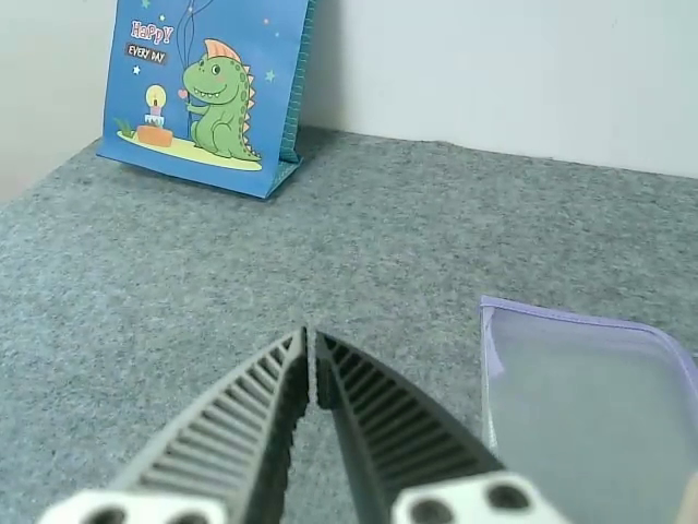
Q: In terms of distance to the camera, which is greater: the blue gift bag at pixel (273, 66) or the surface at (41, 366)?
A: Looks like the blue gift bag at pixel (273, 66).
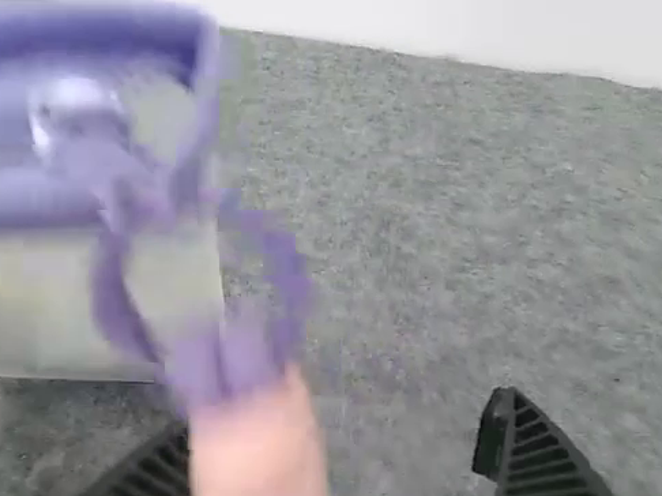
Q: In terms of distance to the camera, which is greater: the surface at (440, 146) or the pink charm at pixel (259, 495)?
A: Looks like the surface at (440, 146).
